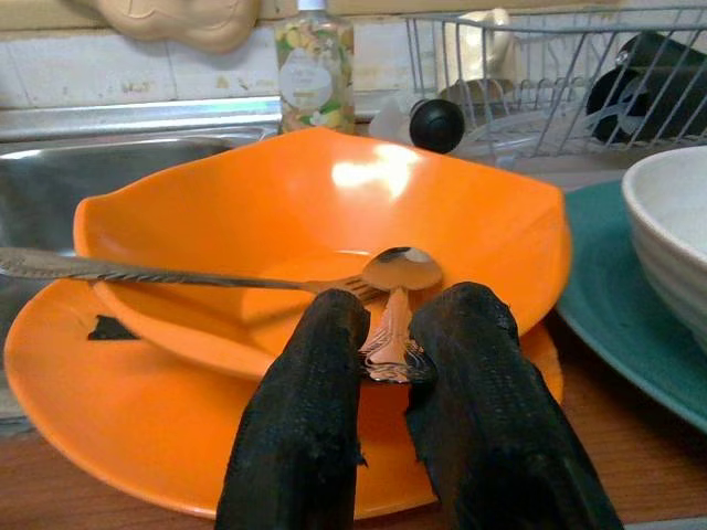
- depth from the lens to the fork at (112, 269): 15 centimeters
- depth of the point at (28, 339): 18 centimeters
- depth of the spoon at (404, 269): 22 centimeters
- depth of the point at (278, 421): 6 centimeters
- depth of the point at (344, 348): 8 centimeters
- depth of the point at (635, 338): 18 centimeters
